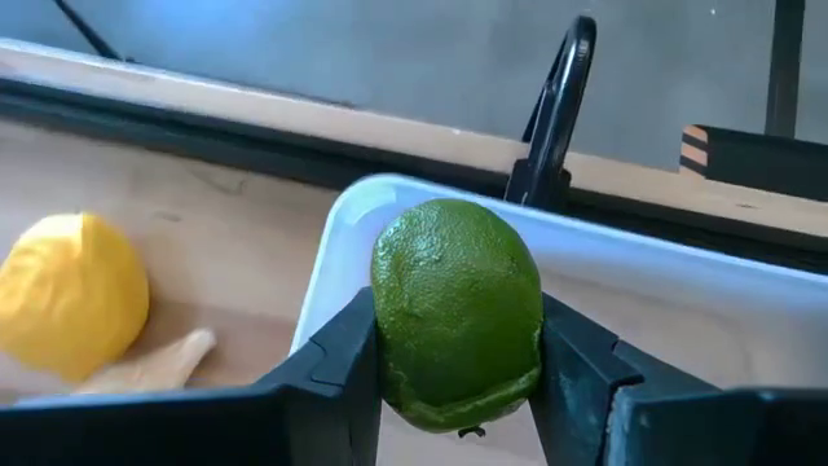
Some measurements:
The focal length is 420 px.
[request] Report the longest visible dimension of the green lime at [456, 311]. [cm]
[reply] approximately 4.9 cm
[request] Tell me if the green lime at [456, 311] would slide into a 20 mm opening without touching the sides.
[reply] no
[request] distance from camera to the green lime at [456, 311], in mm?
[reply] approximately 82 mm
